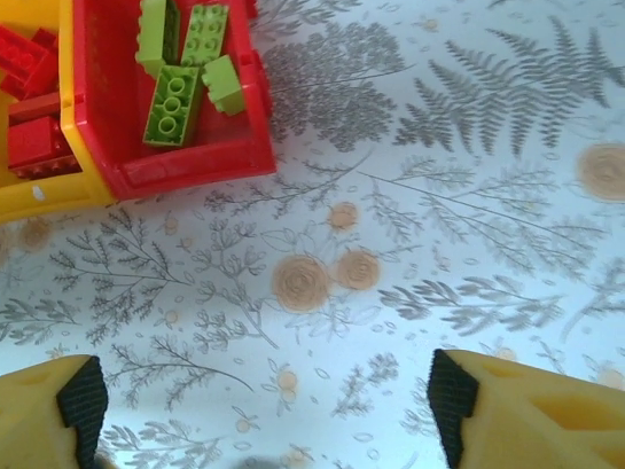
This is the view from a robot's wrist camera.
If this photo were flipped left-to-right, on which side would the green lego near (178, 94) appear, left or right?
right
Cutting the print down the middle and keeping only the right piece, would you still have most of the green lego near (178, 94)?
no
